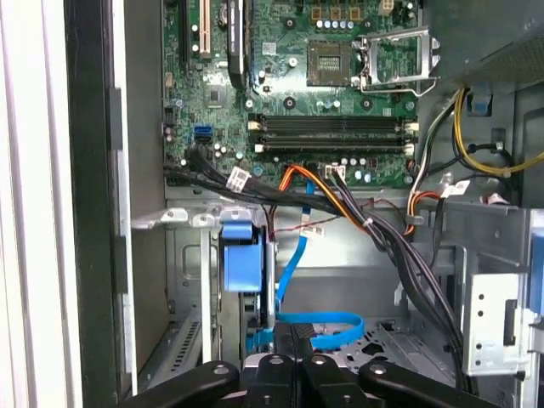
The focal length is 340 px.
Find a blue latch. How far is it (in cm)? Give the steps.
Position in the image: (244, 251)
Endpoints: (242, 221), (242, 291)
Size in pixels = 291 - 221 = 70 px
Actual size ≈ 4.1 cm
Distance = focal length × actual size / size in pixels = 340 × 4.1 / 70 = 19.9 cm
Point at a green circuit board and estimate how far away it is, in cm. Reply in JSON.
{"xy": [291, 46], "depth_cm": 32.3}
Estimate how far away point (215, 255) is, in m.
0.198
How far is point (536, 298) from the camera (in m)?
0.190
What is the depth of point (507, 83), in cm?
31.4
